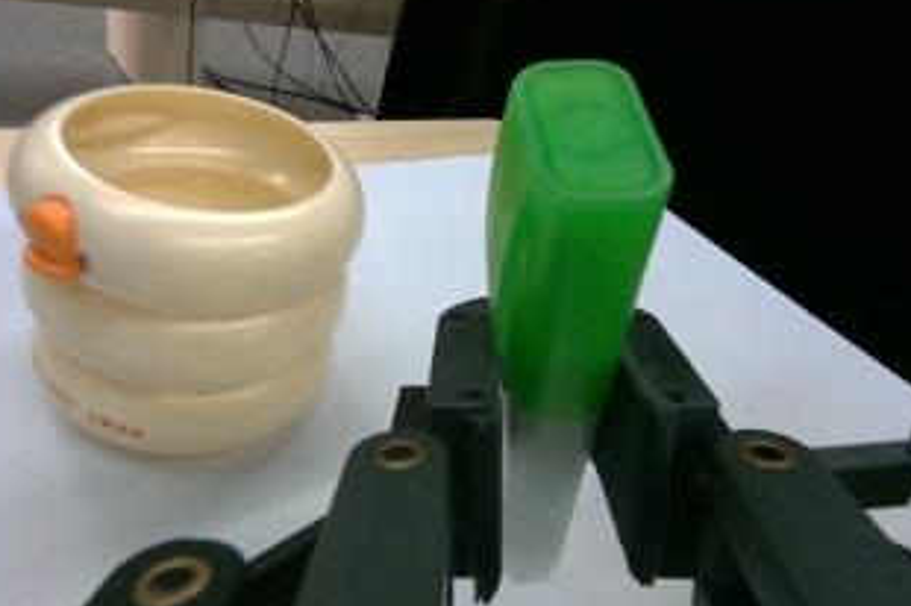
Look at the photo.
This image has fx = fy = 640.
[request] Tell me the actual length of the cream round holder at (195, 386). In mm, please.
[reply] ~129 mm
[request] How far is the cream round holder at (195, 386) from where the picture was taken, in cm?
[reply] ~20.2 cm
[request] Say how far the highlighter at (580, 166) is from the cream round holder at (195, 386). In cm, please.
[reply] ~17.2 cm
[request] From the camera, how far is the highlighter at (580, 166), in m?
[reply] ~0.071 m
